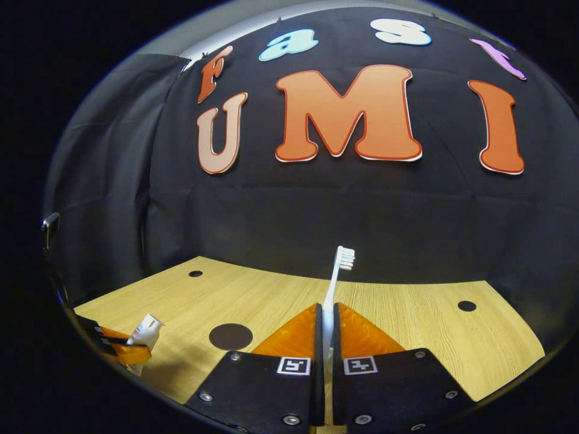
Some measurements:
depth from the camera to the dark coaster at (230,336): 28.6 cm
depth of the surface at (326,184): 44.2 cm
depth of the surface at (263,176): 52.1 cm
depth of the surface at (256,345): 26.7 cm
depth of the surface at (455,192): 29.9 cm
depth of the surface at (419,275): 39.9 cm
